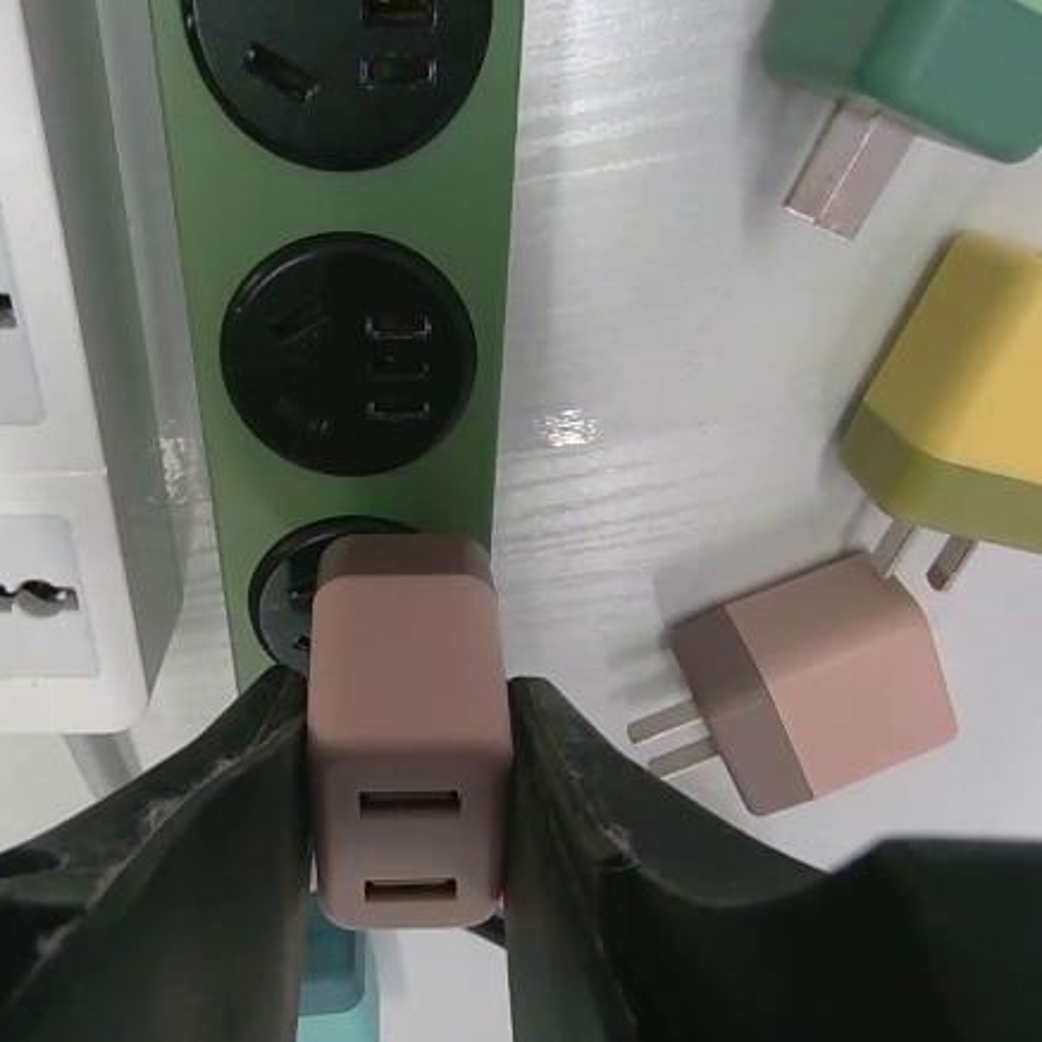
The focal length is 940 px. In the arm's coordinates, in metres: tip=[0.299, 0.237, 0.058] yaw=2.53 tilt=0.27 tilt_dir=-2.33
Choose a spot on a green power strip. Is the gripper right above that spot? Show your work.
Green power strip: at (439, 201)
Spot straight below the gripper: (404, 532)
Error right in the picture: about 0.005 m
Error up in the picture: about 0.069 m
Picture right, in the arm's axes = (cos(yaw), sin(yaw)) = (cos(2.53), sin(2.53)) = (-0.819, 0.574)
Picture up, in the arm's axes = (-sin(yaw), cos(yaw)) = (-0.574, -0.819)
Move = error right * picture right + error up * picture up = 0.005 * (-0.819, 0.574) + 0.069 * (-0.574, -0.819) = (-0.044, -0.054) m
Goal = tip + move = (0.299, 0.237) + (-0.044, -0.054) = (0.255, 0.183) m
Length of the move = sqrt((-0.044)^2 + (-0.054)^2) = 0.070 m
Lined up (within 0.02 m)? 0.070 >= 0.02, so no
